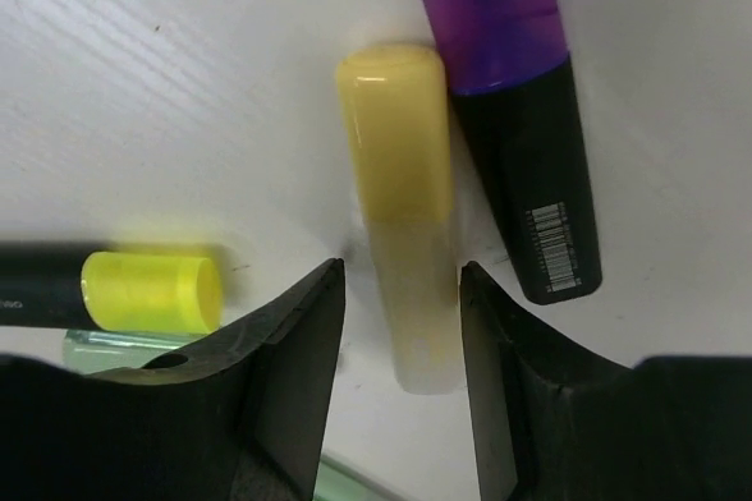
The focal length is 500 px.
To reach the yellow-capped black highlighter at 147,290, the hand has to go left.
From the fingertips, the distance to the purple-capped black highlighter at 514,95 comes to 6cm.
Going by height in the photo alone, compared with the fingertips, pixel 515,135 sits higher.
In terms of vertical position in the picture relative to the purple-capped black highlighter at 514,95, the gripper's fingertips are further down.
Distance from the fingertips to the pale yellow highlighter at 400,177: 4cm.
